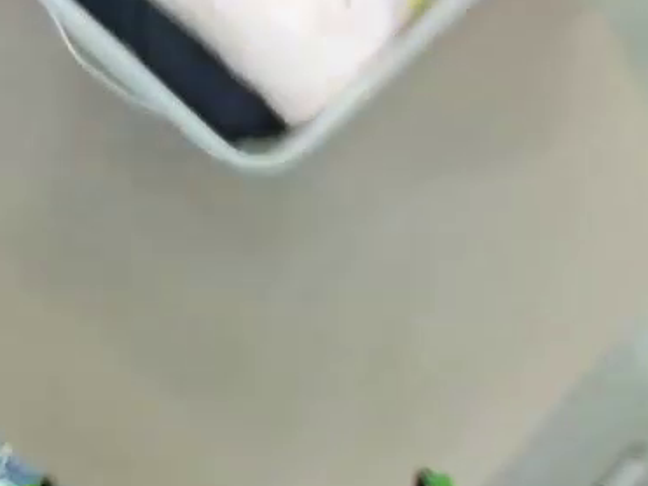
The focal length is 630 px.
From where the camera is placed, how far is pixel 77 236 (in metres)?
0.425

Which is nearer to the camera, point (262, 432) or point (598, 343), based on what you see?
point (262, 432)

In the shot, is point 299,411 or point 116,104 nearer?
point 116,104

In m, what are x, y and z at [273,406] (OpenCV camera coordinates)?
(-0.039, 0.128, 0.485)

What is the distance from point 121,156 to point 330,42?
192mm

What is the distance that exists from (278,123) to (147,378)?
21.8cm

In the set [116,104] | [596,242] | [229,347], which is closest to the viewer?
[116,104]

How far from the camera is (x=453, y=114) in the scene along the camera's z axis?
0.478 m

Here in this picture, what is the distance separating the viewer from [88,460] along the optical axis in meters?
0.455

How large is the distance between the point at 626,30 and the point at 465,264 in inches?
55.00

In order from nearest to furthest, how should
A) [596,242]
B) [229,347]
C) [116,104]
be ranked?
[116,104]
[229,347]
[596,242]

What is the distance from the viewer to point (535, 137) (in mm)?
500

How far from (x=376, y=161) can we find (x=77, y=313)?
0.809ft

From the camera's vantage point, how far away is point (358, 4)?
30.0 centimetres

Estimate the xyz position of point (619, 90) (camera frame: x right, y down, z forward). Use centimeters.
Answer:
(26.4, -13.8, 51.4)

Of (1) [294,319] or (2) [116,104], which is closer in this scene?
(2) [116,104]

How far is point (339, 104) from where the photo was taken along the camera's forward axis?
1.029 feet

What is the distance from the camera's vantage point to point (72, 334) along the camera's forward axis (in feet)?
1.429

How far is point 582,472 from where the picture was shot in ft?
5.883

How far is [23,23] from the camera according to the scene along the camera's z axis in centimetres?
38.8

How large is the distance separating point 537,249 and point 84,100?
1.229 ft

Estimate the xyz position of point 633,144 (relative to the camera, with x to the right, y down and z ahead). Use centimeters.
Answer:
(28.2, -9.3, 52.7)

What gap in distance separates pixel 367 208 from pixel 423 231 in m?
0.050
